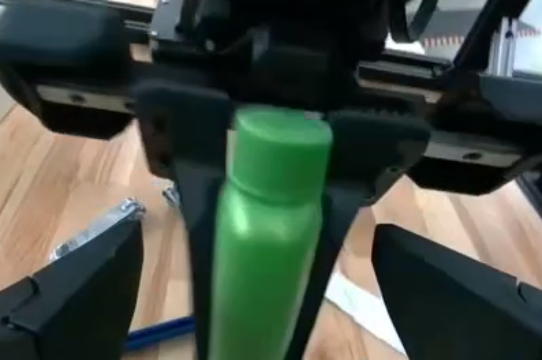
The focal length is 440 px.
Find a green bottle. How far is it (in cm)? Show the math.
Location: (266, 232)
Edge pixels: (214, 258), (309, 270)
Apparent size = sqrt((309 - 214)^2 + (270 - 258)^2) = 96 px
Real size: about 2.3 cm
Distance = focal length * real size / apparent size = 440 * 2.3 / 96 = 10.5 cm
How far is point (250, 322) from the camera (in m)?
0.110
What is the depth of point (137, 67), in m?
0.155
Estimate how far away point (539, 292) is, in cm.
7.0
